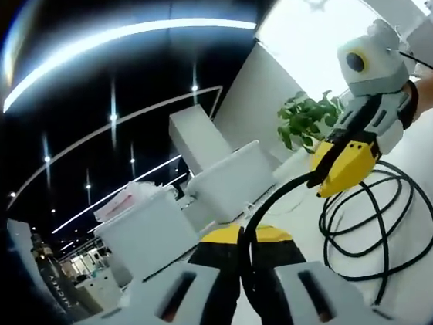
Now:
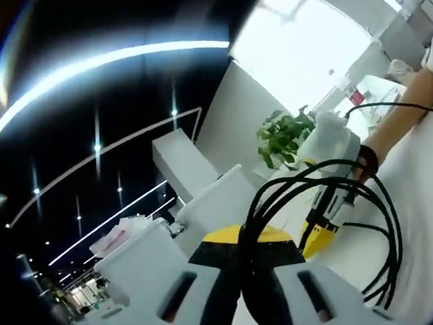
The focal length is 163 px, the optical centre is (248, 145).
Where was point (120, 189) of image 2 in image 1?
[132, 160]
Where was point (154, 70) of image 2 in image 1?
[178, 44]
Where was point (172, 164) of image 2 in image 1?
[188, 140]
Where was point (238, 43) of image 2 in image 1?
[264, 26]
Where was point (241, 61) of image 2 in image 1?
[267, 43]
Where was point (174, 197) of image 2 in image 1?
[186, 172]
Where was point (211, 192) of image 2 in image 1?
[225, 164]
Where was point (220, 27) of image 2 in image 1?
[247, 8]
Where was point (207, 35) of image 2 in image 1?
[234, 15]
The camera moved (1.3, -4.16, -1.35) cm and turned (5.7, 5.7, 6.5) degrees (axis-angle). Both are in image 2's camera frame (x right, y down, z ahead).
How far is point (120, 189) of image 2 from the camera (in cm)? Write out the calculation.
Same point in image 1: (132, 160)
Lens distortion: too large to triangulate
Depth by eye ≈ 323.8 cm
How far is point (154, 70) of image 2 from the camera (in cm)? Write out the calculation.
Same point in image 1: (178, 44)
Lens distortion: too large to triangulate
Depth by eye ≈ 201.3 cm
